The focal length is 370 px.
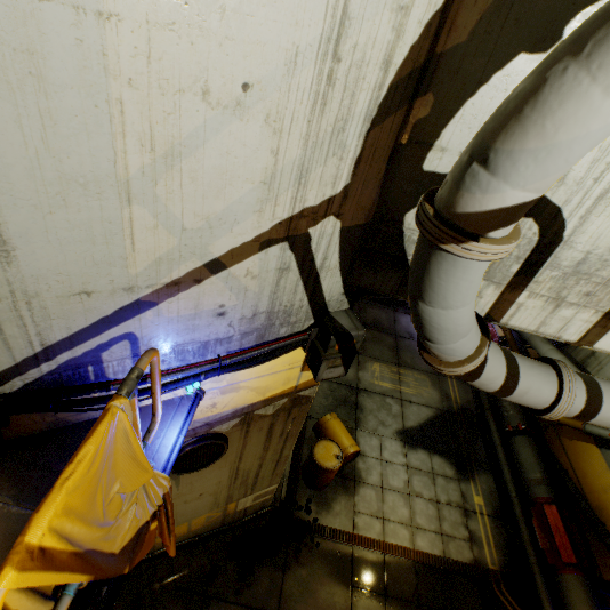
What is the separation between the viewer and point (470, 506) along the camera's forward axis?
1020 centimetres

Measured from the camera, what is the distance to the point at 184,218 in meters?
2.56

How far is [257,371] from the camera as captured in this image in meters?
4.34

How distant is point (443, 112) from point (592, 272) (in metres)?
2.13

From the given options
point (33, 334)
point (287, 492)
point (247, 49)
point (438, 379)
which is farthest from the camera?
point (438, 379)

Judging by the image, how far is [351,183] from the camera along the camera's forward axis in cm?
303

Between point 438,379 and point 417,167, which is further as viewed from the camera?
point 438,379

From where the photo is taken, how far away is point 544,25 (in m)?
2.38

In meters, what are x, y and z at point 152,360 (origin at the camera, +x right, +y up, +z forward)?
(-1.16, -0.41, 2.77)

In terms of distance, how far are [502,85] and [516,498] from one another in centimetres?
1112

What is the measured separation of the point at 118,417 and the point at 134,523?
1.24 m

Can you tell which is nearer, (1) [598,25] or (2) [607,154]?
(1) [598,25]

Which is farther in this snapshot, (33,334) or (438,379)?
(438,379)

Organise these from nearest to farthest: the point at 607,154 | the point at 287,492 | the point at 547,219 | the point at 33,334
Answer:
the point at 33,334 → the point at 607,154 → the point at 547,219 → the point at 287,492

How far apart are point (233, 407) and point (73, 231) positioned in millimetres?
3004

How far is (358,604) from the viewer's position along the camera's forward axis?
8070 millimetres

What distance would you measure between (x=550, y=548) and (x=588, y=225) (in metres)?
9.56

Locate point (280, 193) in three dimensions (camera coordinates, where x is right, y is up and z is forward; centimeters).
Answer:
(-19, 87, 278)

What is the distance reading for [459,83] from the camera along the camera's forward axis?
2656 millimetres

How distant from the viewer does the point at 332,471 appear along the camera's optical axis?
8.87m

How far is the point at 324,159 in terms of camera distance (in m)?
2.75

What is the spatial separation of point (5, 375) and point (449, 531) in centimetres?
1036

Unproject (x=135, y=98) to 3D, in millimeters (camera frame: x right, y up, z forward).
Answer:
(-936, 1139, 1926)
